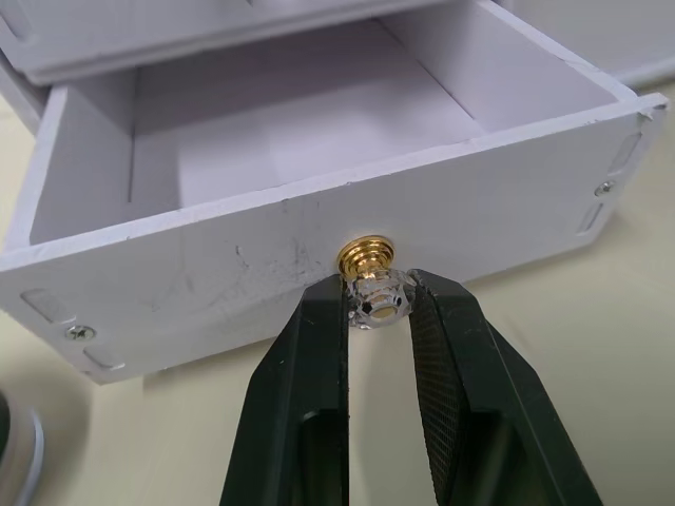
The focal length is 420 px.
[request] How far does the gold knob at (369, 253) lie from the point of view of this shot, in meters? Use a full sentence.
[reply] In this image, the depth of the gold knob at (369, 253) is roughly 0.093 meters.
